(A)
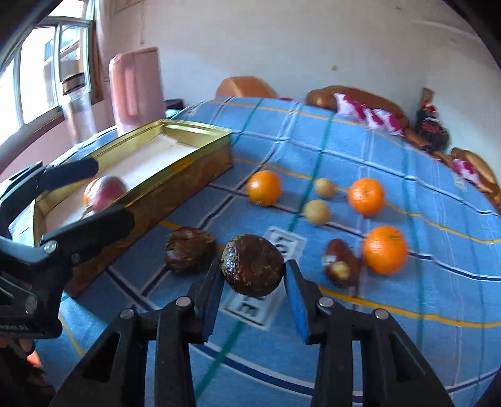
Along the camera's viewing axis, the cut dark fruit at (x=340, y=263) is 127 mm out.
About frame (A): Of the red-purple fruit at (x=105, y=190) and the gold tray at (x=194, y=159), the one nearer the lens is the red-purple fruit.
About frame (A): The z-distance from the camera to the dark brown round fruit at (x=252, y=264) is 104 mm.
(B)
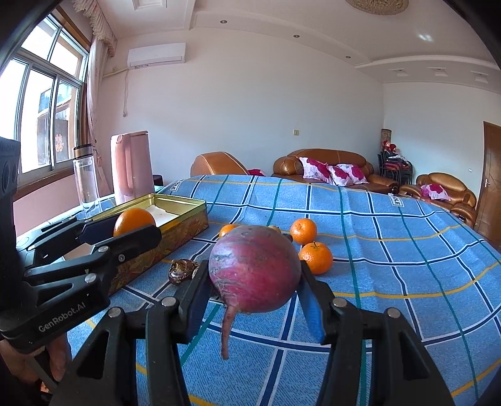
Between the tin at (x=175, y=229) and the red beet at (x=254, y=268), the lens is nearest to the red beet.
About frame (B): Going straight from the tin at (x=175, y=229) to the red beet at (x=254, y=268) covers 249 mm.
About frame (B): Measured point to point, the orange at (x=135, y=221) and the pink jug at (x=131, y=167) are 426 mm apart.
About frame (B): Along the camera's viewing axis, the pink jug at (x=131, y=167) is 446 mm out.
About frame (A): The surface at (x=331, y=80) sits 2075 mm from the camera.
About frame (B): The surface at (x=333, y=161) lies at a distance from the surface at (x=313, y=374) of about 3155 mm.
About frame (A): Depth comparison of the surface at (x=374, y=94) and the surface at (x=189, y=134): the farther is the surface at (x=374, y=94).
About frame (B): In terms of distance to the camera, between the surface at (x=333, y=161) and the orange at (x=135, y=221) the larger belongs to the surface at (x=333, y=161).
